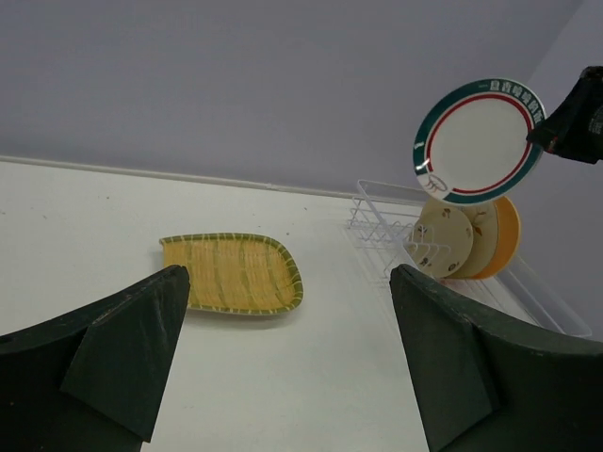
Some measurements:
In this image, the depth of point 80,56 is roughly 57.7 cm.
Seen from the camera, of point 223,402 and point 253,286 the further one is point 253,286.
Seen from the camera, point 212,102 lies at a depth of 69.3 cm.
